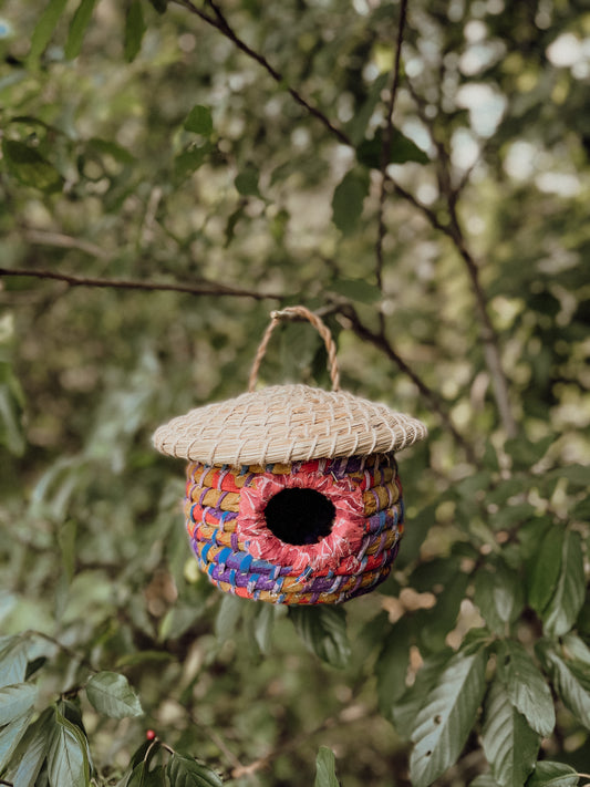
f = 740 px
how wide would u say the acorn-shaped birdhouse @ 293,486 is
Report lengths in centimetres.
Width-wise, the acorn-shaped birdhouse @ 293,486 comes in at 17.5 cm.

Hey, how wide's the thin twig @ 411,374? Report lengths in centimetres.
A gripper closing on the thin twig @ 411,374 needs an opening of about 0.6 cm.

How far away does the thin twig @ 411,374 sit from the point where this was shot? Report lengths in centimetres.
Looking through the camera, the thin twig @ 411,374 is about 62.8 cm away.

From the camera, how far is the green leaf @ 567,589? Report lengths in centimetres.
Relative to the camera, the green leaf @ 567,589 sits at a depth of 49.4 cm.

